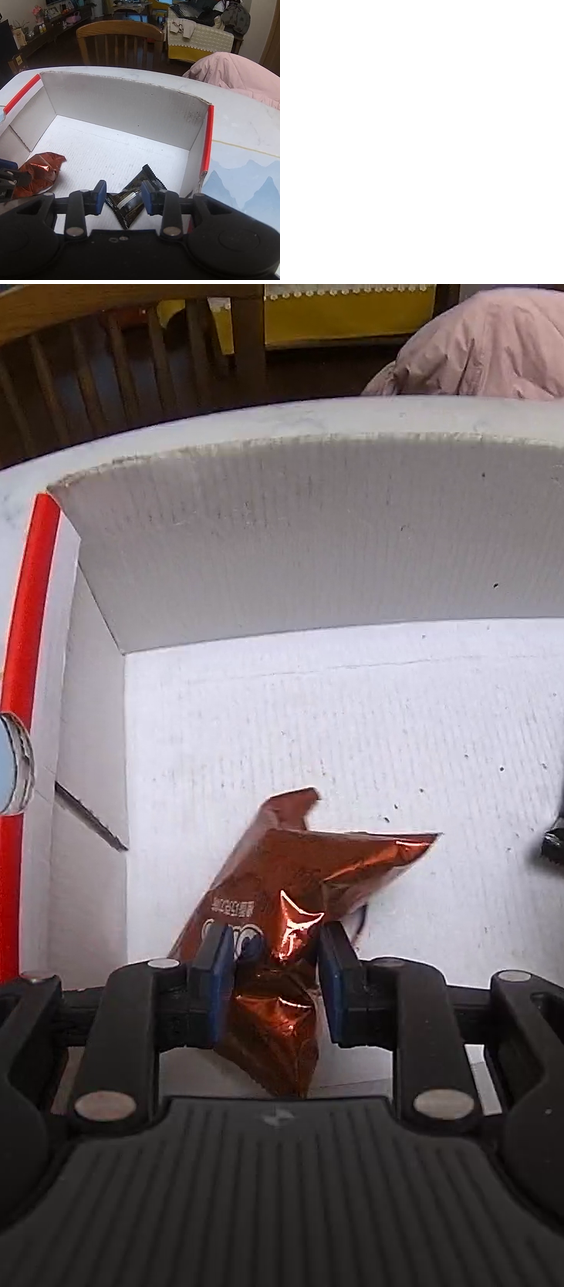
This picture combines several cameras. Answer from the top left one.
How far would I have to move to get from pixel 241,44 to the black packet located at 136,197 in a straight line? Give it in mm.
That's roughly 1978 mm.
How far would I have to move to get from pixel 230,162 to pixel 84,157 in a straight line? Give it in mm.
That's roughly 257 mm.
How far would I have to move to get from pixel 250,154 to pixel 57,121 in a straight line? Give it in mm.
That's roughly 394 mm.
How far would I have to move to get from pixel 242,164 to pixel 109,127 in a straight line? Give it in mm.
That's roughly 259 mm.
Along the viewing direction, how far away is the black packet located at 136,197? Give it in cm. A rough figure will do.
Roughly 20 cm from the viewpoint.
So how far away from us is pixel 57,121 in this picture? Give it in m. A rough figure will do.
About 0.30 m.
